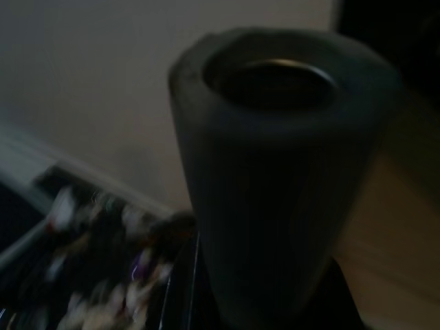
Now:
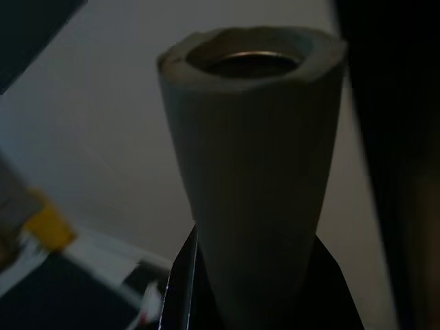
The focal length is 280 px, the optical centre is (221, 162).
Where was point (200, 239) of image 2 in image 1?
on the gripper
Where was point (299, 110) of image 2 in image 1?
on the gripper
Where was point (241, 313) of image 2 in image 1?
on the gripper
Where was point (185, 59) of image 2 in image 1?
on the gripper
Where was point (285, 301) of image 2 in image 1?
on the gripper
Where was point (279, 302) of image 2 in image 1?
on the gripper
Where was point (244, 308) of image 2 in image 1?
on the gripper
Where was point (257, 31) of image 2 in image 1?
on the gripper
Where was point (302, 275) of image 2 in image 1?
on the gripper
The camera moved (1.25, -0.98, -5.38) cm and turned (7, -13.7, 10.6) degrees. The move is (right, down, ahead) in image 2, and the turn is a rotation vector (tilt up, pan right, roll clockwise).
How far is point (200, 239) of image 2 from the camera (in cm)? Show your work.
In image 1: it moves with the camera, so can't triangulate
Depth ~ 5.9 cm
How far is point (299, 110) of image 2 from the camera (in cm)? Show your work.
In image 1: it moves with the camera, so can't triangulate
Depth ~ 4.6 cm
